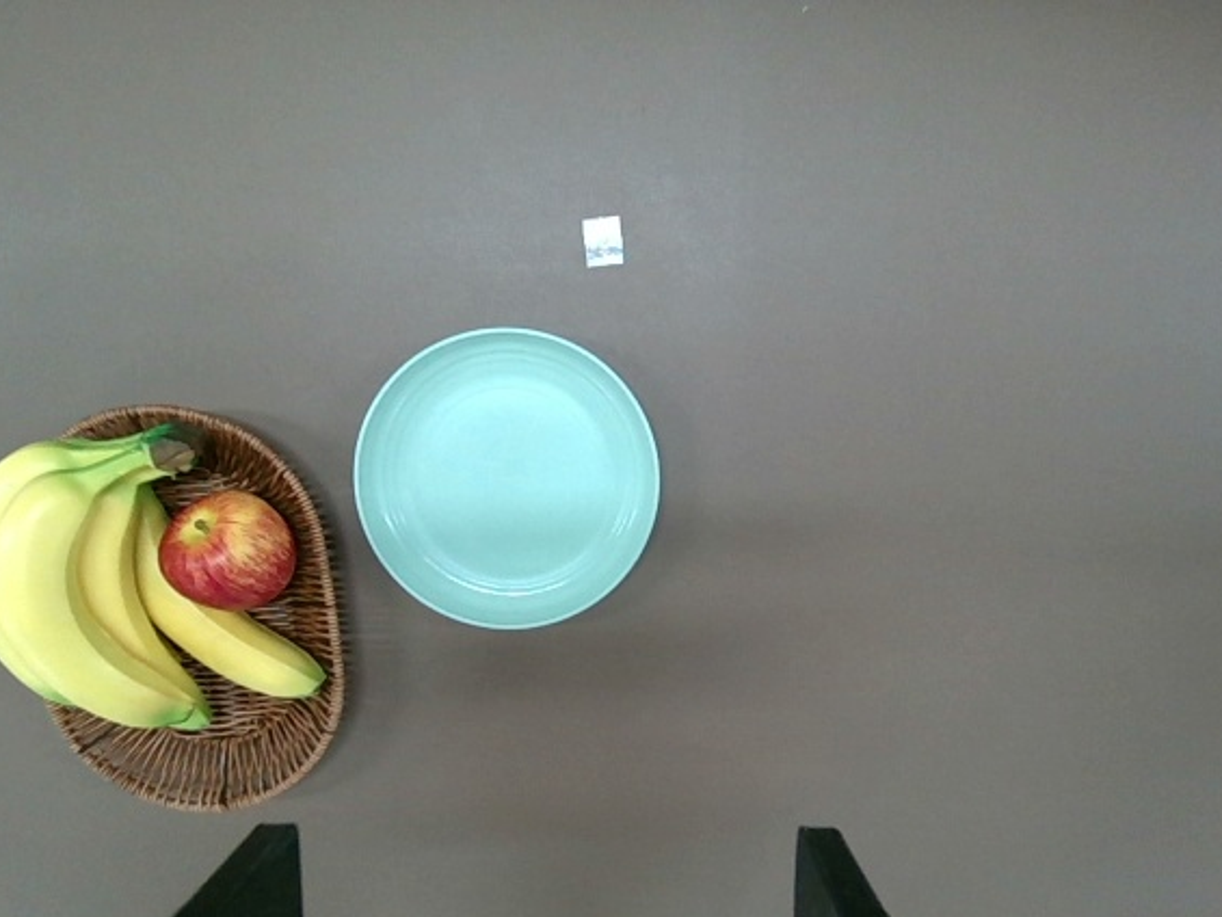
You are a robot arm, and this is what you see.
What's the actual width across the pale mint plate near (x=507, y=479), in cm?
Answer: 19.9cm
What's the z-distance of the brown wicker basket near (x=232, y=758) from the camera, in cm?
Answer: 59.3cm
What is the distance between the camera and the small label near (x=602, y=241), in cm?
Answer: 53.9cm
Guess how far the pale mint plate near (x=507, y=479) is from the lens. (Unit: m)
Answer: 0.565m
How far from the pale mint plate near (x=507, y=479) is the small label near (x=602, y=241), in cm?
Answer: 16.7cm
